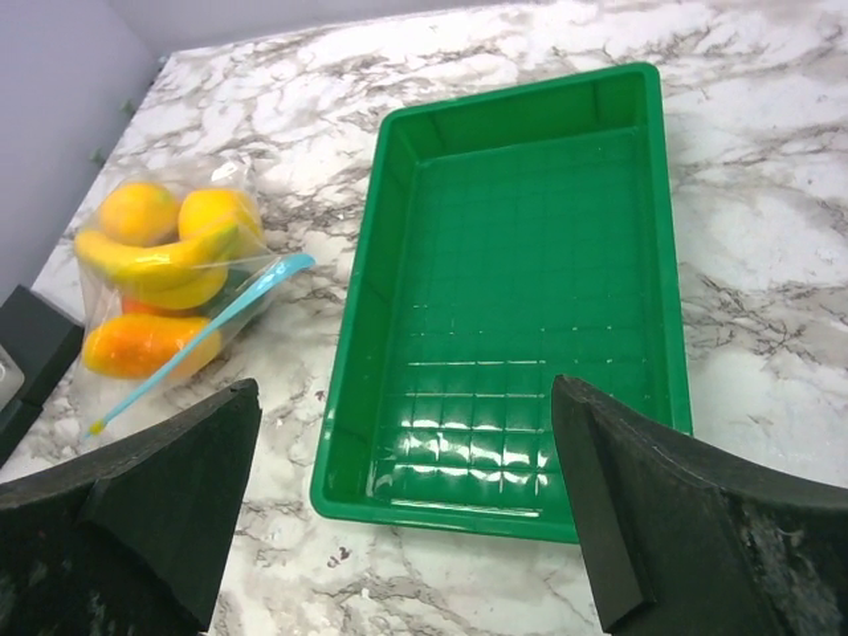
Relative to the gripper, how far over to the left or right is the food at (137, 215), in centimeters?
About 25.4 cm to the left.
Does the green tray at (517, 265) lie left or right of the jaws?
Should be right.
tcp to the green tray at (517, 265) along the approach axis, how far
Give it in centimeters.
Estimated 24.7 cm.
How much distance separates the camera from the food at (137, 215), in centimeters?
Roughly 46.3 cm from the viewpoint.
